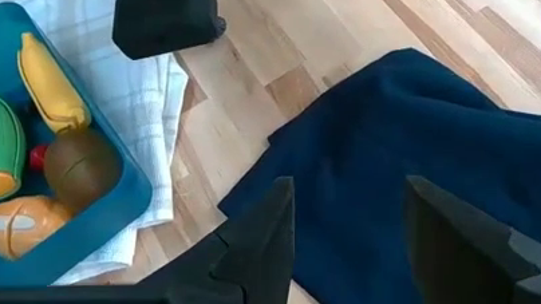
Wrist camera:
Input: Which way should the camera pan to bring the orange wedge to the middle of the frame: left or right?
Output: left
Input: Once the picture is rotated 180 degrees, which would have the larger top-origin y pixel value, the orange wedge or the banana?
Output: the banana
